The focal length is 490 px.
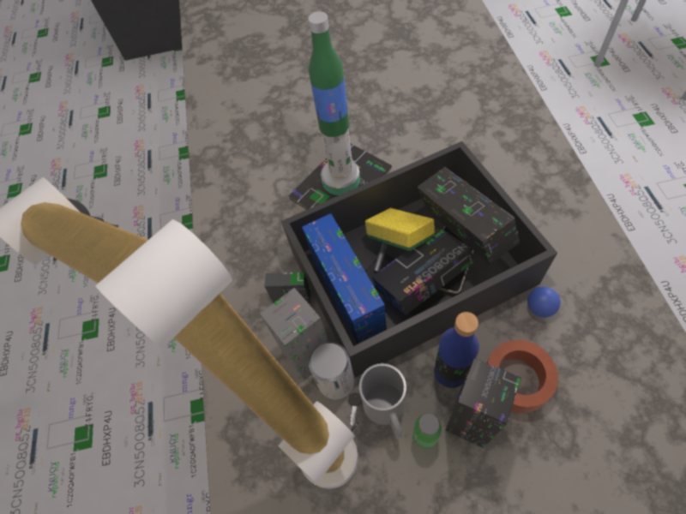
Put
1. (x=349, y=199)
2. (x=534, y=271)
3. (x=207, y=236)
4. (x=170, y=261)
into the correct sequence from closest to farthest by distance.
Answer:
(x=170, y=261) → (x=534, y=271) → (x=349, y=199) → (x=207, y=236)

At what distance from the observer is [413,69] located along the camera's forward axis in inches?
50.39

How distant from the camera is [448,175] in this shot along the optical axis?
3.017 ft

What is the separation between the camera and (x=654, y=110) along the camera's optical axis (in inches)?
79.55

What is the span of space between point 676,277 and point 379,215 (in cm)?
126.1

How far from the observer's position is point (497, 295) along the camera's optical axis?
0.881m

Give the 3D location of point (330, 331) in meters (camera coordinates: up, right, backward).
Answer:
(-0.142, -0.024, -0.935)

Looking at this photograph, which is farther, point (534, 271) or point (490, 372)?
point (534, 271)

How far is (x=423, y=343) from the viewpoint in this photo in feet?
2.968

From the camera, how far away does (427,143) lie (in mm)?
1149

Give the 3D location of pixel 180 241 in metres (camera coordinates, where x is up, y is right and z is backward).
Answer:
(0.013, -0.128, -0.385)

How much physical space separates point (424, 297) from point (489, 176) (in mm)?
271

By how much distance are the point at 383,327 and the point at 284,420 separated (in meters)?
0.349

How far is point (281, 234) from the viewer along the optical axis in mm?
1058

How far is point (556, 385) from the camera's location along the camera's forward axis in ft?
2.622

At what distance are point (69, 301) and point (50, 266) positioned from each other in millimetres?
198

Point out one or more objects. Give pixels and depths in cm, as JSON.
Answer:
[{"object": "sponge", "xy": [400, 229], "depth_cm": 89.9}, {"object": "box", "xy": [423, 271], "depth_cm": 88.3}, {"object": "can", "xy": [332, 370], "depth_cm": 77.1}]

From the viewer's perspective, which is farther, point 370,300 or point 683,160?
point 683,160
